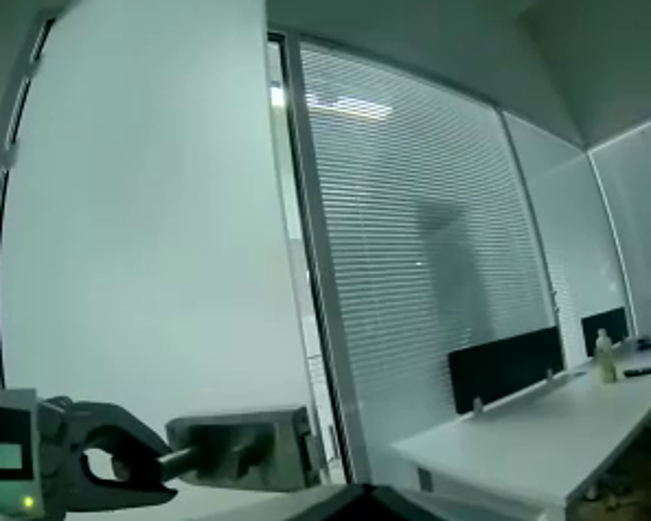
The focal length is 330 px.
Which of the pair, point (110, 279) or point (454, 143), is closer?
point (110, 279)

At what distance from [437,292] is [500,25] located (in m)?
2.32

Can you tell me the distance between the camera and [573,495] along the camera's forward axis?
0.38 m

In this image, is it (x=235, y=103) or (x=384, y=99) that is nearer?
(x=235, y=103)

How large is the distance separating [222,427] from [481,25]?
8.747 ft

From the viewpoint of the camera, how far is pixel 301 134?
3.613 ft

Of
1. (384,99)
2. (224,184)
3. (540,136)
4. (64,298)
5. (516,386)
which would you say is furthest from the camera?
(540,136)

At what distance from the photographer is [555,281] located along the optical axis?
1.46 m

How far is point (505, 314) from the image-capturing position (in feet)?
4.14

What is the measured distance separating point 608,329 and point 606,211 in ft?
3.47

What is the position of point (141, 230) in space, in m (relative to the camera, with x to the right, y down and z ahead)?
(-0.480, -0.087, 0.829)

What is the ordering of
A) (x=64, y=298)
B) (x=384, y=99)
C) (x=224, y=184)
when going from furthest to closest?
(x=384, y=99)
(x=224, y=184)
(x=64, y=298)

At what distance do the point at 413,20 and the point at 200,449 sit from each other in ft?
6.65

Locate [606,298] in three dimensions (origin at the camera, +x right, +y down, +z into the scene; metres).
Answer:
(1.827, 0.189, 1.694)

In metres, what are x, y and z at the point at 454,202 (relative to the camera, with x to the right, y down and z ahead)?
(0.538, -0.257, 1.329)

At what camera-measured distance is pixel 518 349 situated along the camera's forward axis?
3.833ft

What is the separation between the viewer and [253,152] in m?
1.02

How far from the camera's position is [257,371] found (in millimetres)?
834

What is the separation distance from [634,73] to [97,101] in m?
3.11

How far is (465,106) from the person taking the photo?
158.9 cm

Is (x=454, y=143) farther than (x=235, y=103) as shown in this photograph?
Yes

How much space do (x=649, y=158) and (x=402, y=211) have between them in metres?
2.21

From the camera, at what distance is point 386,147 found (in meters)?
1.26
